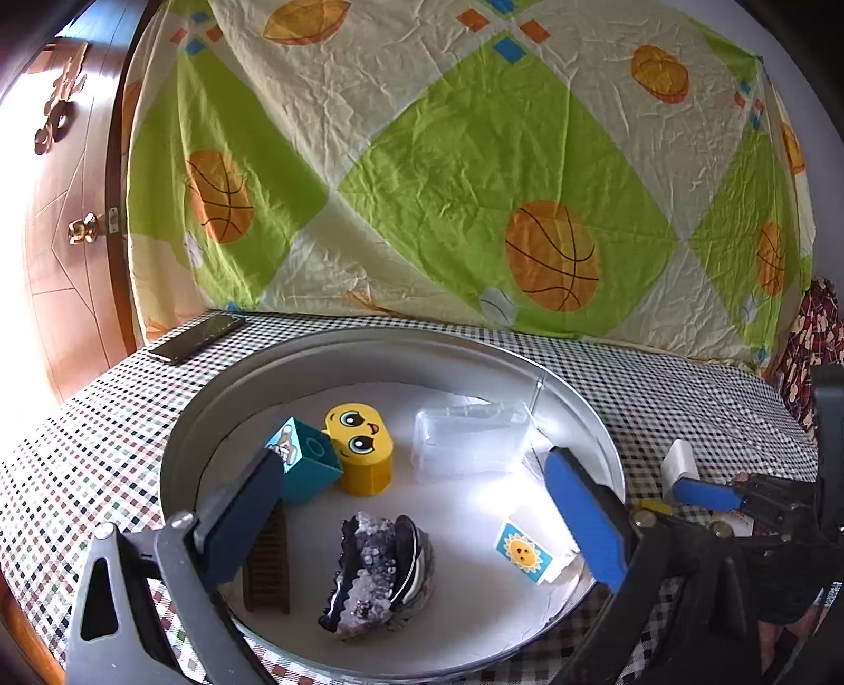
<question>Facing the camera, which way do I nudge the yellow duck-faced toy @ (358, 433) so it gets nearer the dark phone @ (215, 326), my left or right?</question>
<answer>right</answer>
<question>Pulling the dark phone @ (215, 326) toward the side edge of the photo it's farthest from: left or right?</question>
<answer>right</answer>
